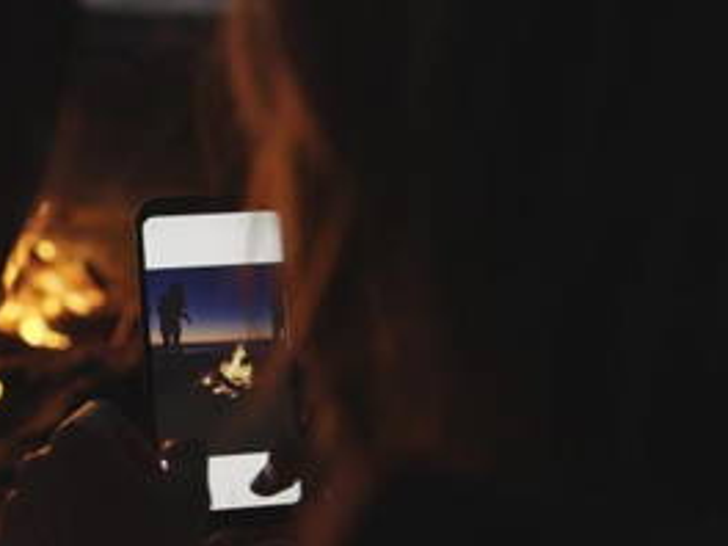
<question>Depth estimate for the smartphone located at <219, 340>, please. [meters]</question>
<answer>around 0.904 m</answer>
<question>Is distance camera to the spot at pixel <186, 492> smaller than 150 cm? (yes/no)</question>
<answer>yes</answer>
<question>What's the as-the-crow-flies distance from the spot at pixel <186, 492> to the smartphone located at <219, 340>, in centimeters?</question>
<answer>around 17.7 cm</answer>
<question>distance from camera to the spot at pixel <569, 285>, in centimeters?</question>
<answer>around 60.7 cm</answer>
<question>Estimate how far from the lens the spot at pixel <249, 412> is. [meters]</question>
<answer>around 0.901 m</answer>
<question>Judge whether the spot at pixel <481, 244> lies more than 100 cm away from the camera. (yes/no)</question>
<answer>no</answer>
